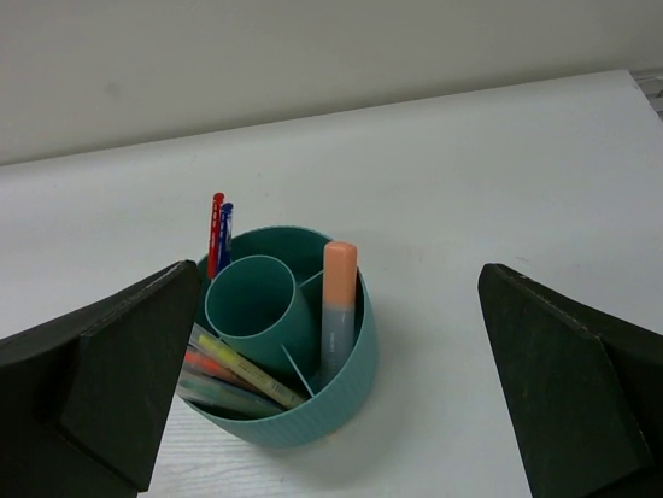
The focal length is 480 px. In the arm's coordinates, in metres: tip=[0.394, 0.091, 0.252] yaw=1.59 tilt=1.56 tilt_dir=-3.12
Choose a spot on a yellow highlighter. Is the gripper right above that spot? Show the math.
Yellow highlighter: pixel (212, 346)
Going straight down, the gripper lands at: (406, 460)
Gap right in the picture ≈ -0.112 m
Gap up in the picture ≈ 0.049 m
Picture right, in the arm's axes = (cos(yaw), sin(yaw)) = (cos(1.59), sin(1.59)) = (-0.019, 1.000)
Picture up, in the arm's axes = (-sin(yaw), cos(yaw)) = (-1.000, -0.019)
Move = gap right × picture right + gap up × picture up = -0.112 × (-0.019, 1.000) + 0.049 × (-1.000, -0.019) = (-0.047, -0.113) m
Target = tip + move = (0.394, 0.091) + (-0.047, -0.113) = (0.347, -0.022) m
Distance to move = √((-0.047)² + (-0.113)²) = 0.122 m
Lined up (within 0.02 m)? 0.122 ≥ 0.02, so no
